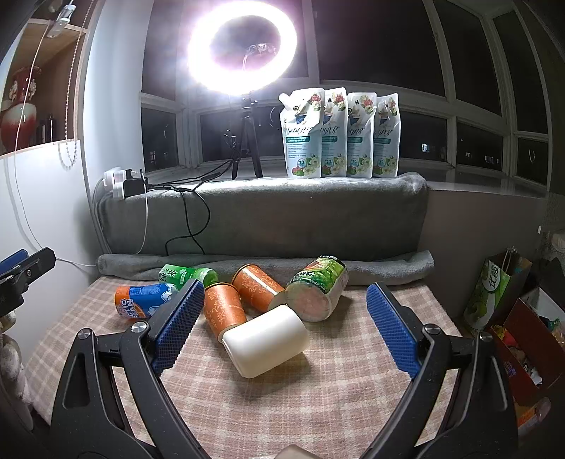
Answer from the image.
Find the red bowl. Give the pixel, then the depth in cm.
Not in view
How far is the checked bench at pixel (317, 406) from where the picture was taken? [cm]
18.4 cm
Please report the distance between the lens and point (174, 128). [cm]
100.8 cm
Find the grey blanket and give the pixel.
(300, 219)
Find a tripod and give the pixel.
(247, 141)
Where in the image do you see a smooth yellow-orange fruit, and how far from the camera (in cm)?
Not in the image
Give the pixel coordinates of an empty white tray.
No empty white tray in view
